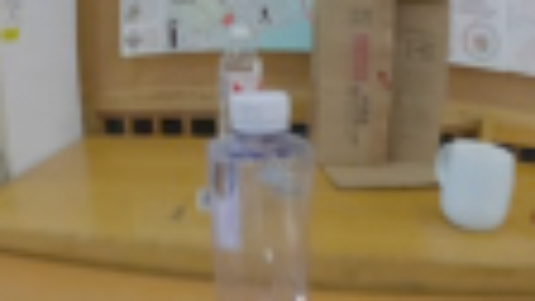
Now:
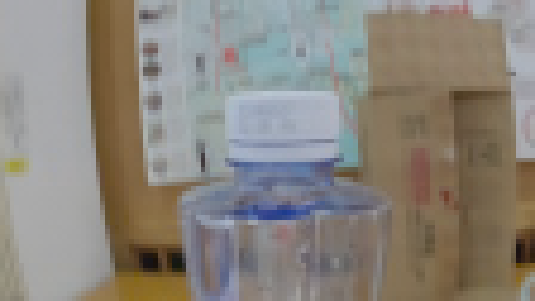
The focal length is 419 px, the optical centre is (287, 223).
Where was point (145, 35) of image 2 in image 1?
out of view
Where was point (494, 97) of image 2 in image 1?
[434, 6]
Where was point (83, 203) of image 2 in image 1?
[61, 71]
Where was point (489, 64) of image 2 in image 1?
out of view
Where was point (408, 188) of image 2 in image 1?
[350, 67]
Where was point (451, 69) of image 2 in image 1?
out of view
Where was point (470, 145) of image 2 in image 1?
[408, 41]
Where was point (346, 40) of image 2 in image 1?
out of view
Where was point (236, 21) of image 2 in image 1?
out of view
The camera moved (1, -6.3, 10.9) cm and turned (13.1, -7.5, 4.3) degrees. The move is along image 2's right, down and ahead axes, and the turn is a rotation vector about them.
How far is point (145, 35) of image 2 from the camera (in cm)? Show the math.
In image 1: out of view, so can't triangulate
Depth by eye ≈ 76.7 cm
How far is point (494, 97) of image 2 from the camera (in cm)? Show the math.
In image 1: (434, 6)
Lens distortion: too large to triangulate
Depth by eye ≈ 52.7 cm
